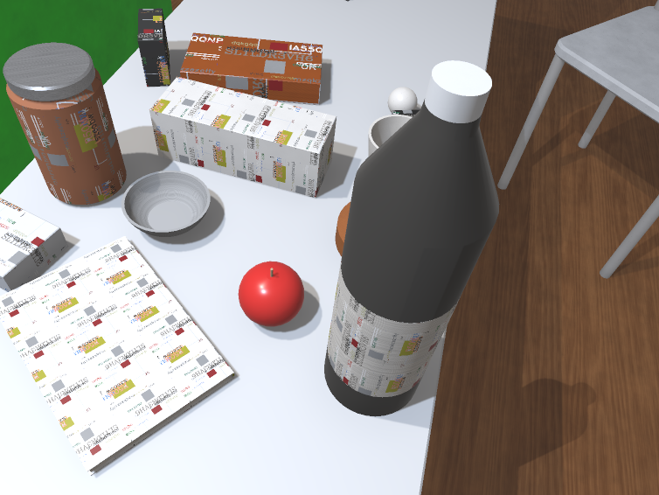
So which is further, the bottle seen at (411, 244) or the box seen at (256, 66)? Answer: box
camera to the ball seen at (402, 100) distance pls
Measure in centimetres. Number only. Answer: 72.6
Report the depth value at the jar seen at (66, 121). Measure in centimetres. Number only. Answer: 52.0
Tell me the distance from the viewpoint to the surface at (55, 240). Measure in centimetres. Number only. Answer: 54.9
